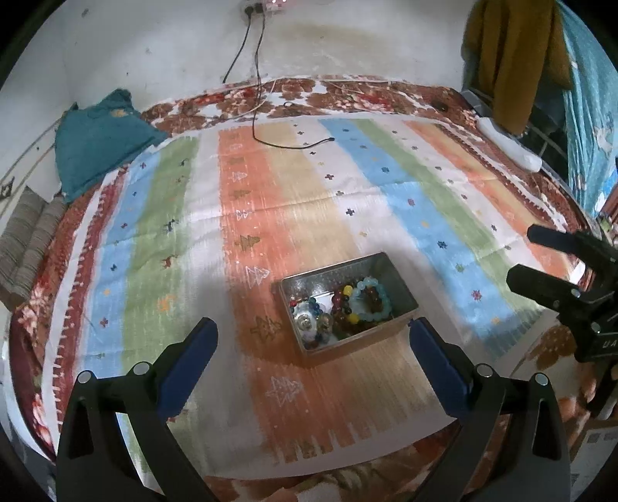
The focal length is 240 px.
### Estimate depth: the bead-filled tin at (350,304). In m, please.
0.306 m

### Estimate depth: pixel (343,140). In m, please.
0.604 m

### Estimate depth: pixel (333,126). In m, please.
0.666 m

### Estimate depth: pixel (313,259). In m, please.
0.360 m

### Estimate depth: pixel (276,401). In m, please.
0.228 m

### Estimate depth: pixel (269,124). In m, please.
0.653 m

